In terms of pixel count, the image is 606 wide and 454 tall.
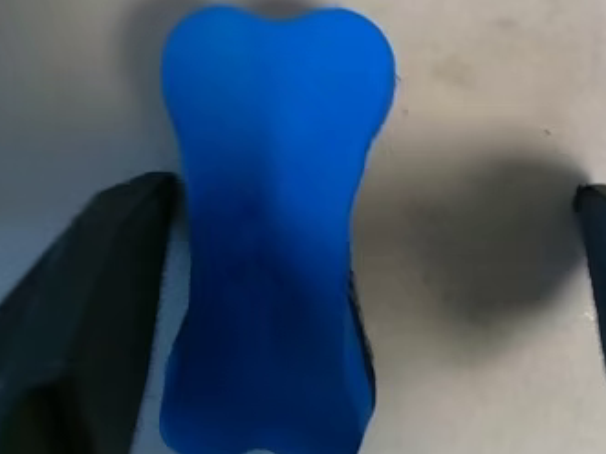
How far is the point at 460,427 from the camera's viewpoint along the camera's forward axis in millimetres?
142

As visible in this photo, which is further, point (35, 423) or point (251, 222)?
point (251, 222)

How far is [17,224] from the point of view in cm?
13.5

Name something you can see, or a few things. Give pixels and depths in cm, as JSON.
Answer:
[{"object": "eraser", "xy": [271, 246], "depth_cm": 11.9}]

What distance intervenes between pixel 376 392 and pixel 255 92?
0.061 m

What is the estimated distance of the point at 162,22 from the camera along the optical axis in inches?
4.99

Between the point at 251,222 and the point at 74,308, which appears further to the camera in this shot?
the point at 251,222

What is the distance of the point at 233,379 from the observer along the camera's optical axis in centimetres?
12.4

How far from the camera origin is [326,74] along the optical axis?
0.371ft

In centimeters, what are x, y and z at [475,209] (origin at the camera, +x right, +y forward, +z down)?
(3.2, 13.5, -0.3)

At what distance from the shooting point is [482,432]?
0.143 meters

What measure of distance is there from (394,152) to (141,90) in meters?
0.047

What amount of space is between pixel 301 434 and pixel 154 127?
0.060 meters

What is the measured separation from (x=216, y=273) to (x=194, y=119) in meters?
0.025

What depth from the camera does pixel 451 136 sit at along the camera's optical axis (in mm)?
132

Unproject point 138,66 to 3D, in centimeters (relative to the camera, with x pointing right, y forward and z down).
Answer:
(-3.0, 12.8, -2.9)

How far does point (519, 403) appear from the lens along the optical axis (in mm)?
141
